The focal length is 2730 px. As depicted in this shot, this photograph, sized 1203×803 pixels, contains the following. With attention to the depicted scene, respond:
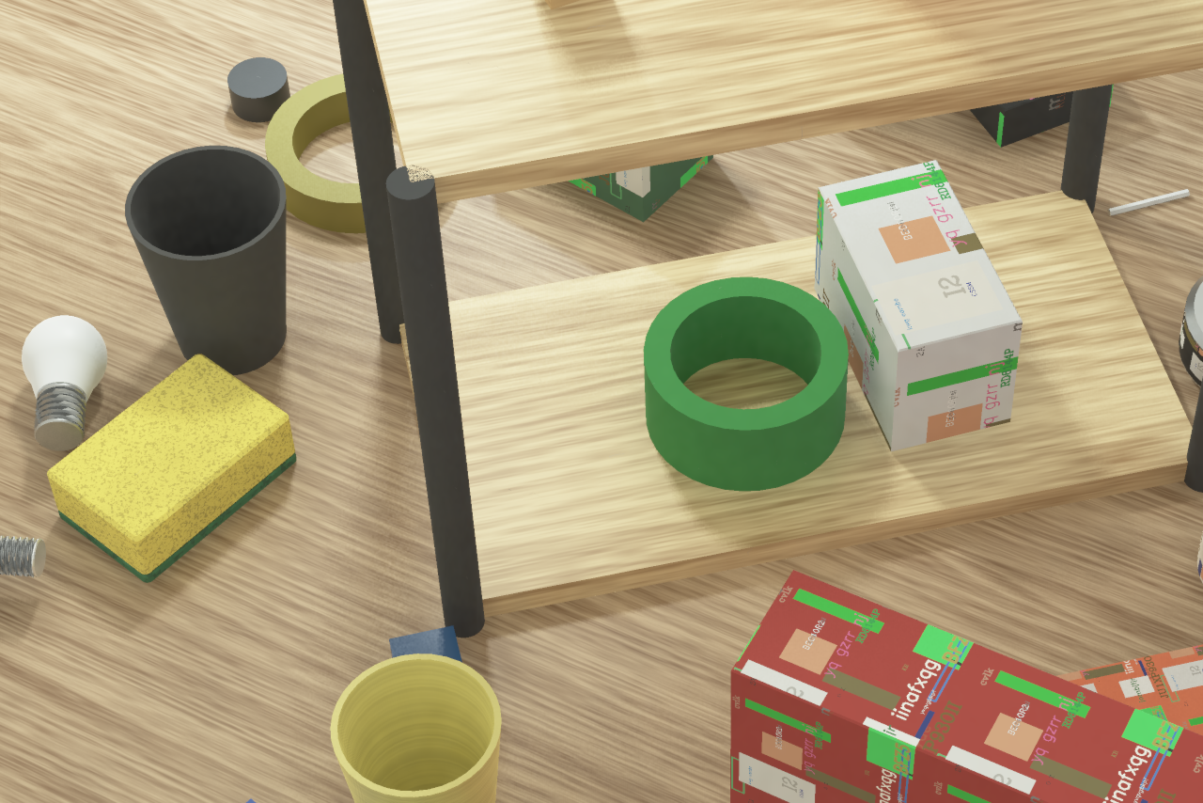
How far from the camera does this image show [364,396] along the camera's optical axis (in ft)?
4.736

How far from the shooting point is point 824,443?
137.3 cm

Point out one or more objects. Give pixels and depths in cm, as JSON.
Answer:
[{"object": "cap", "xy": [257, 88], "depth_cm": 157.3}, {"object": "box", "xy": [916, 305], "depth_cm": 134.7}]

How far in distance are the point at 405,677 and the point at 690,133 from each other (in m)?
0.276

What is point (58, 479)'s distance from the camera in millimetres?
1367

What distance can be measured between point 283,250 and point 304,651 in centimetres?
21.5

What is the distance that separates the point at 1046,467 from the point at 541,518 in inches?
10.08

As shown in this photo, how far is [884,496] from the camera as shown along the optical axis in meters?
1.368

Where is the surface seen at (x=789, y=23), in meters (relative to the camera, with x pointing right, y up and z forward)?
(0.081, 0.162, 1.169)

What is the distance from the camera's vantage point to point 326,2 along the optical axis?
1.649 m

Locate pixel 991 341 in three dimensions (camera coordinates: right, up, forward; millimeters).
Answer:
(192, 29, 1343)

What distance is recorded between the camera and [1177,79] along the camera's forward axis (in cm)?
158.0

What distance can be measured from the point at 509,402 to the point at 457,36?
29.3 cm

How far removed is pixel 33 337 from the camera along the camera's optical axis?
142.5 centimetres

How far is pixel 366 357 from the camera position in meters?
1.461

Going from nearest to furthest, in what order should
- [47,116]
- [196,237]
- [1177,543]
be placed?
[1177,543]
[196,237]
[47,116]

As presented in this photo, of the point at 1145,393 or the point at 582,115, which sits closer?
the point at 582,115

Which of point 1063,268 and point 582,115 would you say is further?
point 1063,268
